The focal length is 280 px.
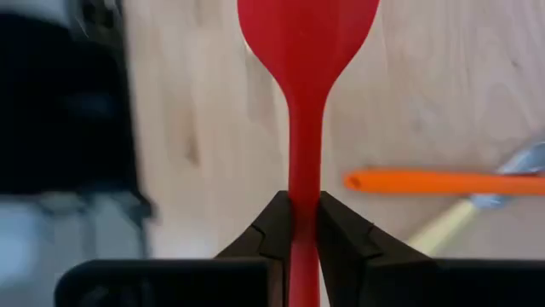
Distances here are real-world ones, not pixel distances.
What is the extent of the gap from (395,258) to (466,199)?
0.163 meters

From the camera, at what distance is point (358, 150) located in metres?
0.214

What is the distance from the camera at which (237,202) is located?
0.270m

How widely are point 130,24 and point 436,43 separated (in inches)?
13.02

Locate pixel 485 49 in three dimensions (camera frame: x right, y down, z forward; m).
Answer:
(0.136, -0.068, 0.174)

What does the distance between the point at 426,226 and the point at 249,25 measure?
0.185 m

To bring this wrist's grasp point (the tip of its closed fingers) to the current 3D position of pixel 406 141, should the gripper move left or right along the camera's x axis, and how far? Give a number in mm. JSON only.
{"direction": "right", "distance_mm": 86}

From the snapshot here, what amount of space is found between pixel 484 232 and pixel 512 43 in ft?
0.395

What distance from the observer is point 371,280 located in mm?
53

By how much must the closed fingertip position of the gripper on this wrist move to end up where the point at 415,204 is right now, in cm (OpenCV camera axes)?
(9.2, 1.7, 8.8)

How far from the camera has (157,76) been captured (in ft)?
1.032

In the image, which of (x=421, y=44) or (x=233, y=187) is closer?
(x=421, y=44)

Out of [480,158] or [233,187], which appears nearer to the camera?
[480,158]

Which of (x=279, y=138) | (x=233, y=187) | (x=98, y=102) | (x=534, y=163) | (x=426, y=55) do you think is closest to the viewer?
(x=534, y=163)

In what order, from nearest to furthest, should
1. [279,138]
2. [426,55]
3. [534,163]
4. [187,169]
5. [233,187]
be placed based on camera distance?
[534,163]
[426,55]
[279,138]
[233,187]
[187,169]

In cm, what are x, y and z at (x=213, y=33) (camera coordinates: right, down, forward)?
(-6.0, -12.2, 27.4)

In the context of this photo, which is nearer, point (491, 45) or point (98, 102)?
point (491, 45)

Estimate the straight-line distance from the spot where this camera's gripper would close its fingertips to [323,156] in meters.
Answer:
0.124

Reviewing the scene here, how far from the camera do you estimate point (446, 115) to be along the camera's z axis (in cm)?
18.6

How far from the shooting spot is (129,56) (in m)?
0.335

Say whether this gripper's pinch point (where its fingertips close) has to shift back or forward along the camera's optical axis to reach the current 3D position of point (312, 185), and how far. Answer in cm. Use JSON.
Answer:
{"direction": "back", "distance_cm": 2.0}

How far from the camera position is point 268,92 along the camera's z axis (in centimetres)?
24.9

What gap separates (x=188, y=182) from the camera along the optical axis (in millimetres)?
300

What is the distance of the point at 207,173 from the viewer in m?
0.287

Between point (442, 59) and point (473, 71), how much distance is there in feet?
0.066

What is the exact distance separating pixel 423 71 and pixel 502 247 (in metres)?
0.126

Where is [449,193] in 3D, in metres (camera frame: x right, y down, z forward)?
(0.117, 0.025, 0.181)
